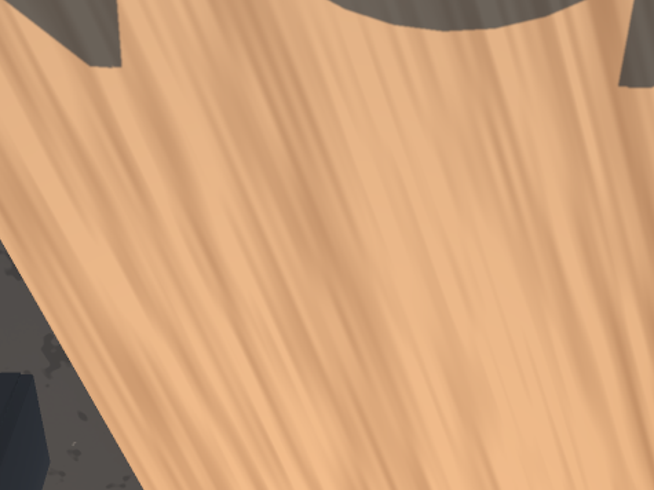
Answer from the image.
- range to pixel 19,362: 20.4 cm
- distance between pixel 369,204 and pixel 194,251: 3.9 cm
- pixel 240,19 observed depth: 16.7 cm
- relative depth pixel 204,351 wrt pixel 121,65: 2.9 cm
- pixel 369,204 range from camera: 18.4 cm
